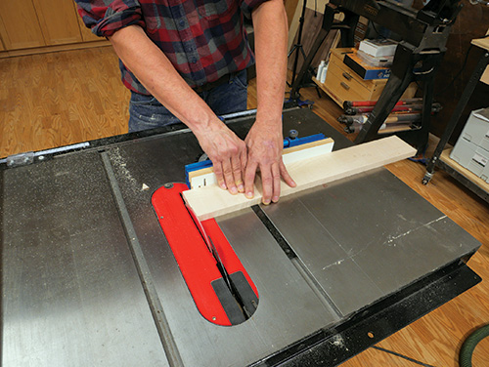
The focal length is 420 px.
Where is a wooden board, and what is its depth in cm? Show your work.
Location: (304, 175)
Endpoints: (193, 208), (410, 145)
Span in the image = √((410 − 193)² + (208 − 145)²) = 226 px
Real span ≈ 54.6 cm
Depth = focal length × real span / span in the image = 420 × 54.6 / 226 = 101.5 cm
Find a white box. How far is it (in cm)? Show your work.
Location: (378, 47)
Endpoints: (358, 47), (395, 48)
Span in the image = √((395 − 358)² + (48 − 47)²) = 37 px
Real span ≈ 19.2 cm
Depth = focal length × real span / span in the image = 420 × 19.2 / 37 = 217.9 cm
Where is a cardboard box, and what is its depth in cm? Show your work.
Location: (365, 67)
Endpoints: (344, 58), (387, 78)
Span in the image = √((387 − 344)² + (78 − 58)²) = 47 px
Real span ≈ 25.1 cm
Depth = focal length × real span / span in the image = 420 × 25.1 / 47 = 224.3 cm
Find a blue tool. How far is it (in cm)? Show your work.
Location: (287, 144)
Endpoints: (185, 171), (323, 134)
Span in the image = √((323 − 185)² + (171 − 134)²) = 143 px
Real span ≈ 36.3 cm
Depth = focal length × real span / span in the image = 420 × 36.3 / 143 = 106.6 cm
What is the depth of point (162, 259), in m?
0.82
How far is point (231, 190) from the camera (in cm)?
92.6
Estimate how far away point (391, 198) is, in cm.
96.8
